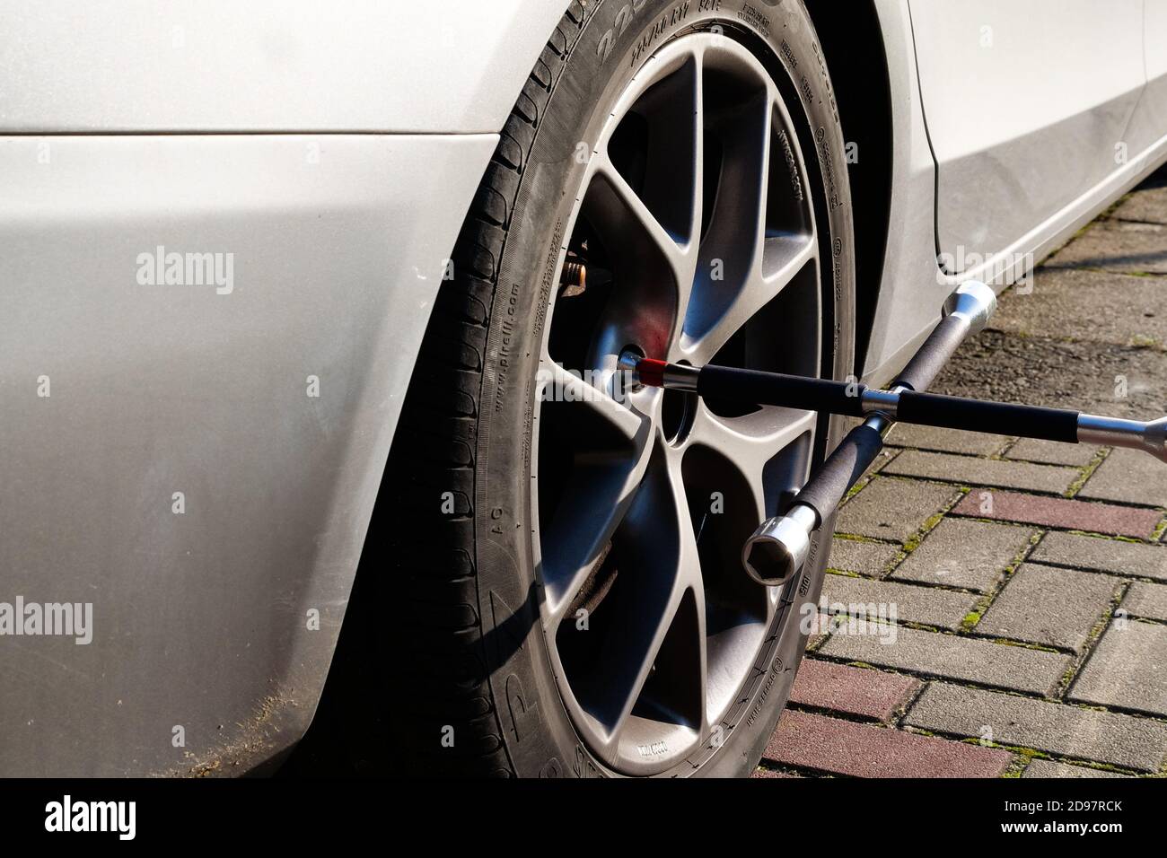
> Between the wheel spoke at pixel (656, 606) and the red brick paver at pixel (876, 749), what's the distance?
Looks like 0.22 m.
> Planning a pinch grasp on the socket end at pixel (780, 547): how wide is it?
roughly 0.03 m
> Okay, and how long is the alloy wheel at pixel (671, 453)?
Around 0.46 m long.
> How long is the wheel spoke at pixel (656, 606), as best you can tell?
About 0.18 m, I think.
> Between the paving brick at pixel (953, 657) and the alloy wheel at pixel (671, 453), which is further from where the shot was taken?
The paving brick is the more distant one.
